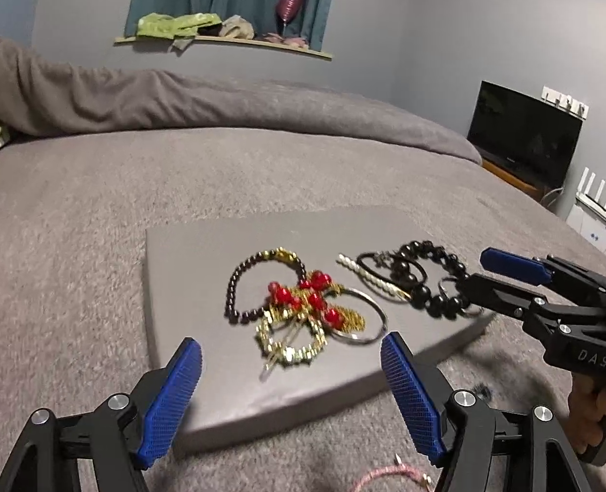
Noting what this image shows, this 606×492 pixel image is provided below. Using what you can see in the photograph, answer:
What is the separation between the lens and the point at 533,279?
173mm

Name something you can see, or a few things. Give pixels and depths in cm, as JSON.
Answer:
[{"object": "red-beaded ornament", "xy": [304, 300], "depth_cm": 17.9}]

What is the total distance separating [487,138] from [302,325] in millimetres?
1876

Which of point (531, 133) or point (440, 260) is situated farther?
point (531, 133)

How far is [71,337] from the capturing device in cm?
15.9

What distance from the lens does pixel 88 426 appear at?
5.8cm

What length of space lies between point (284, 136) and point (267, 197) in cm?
35.0

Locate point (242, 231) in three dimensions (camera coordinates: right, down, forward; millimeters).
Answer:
(-51, -12, 249)

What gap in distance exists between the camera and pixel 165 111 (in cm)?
61.1

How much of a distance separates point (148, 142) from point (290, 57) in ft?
6.09

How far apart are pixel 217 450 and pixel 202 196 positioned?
1.021ft

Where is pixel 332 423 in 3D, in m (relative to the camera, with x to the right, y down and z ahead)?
(0.019, 0.108, 0.159)

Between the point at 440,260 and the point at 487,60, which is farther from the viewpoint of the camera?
the point at 487,60

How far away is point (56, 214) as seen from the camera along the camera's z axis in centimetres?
28.1

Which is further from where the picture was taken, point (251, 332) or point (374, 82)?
point (374, 82)

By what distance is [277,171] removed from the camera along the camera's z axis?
0.49 metres

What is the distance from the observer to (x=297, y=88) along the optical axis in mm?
903

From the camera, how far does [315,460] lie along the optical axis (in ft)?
0.45
